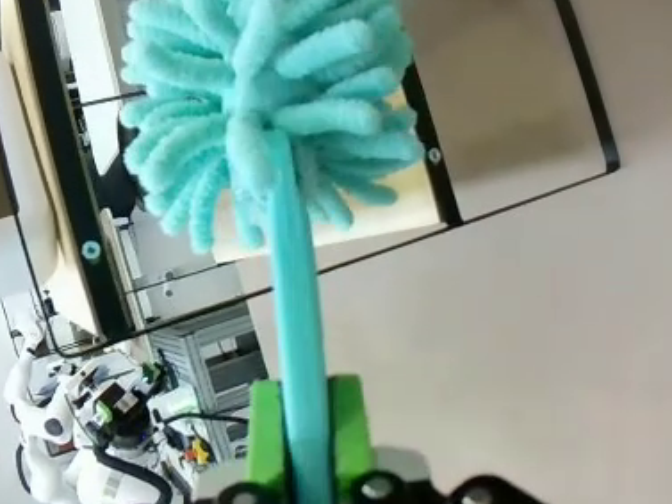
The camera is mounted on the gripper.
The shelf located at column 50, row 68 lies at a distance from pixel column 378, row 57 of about 189 mm.
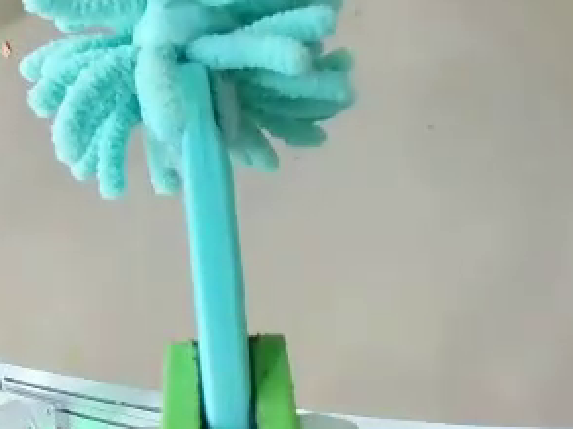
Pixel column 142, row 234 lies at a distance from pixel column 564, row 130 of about 364 mm.
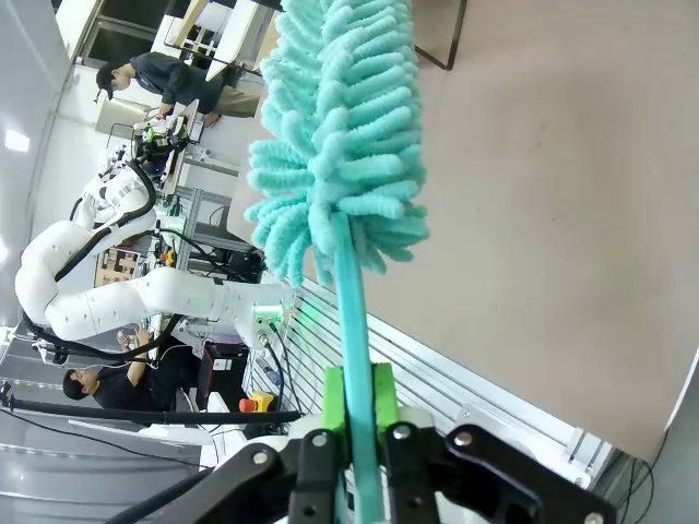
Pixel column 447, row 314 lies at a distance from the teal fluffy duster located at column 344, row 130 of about 377 mm.
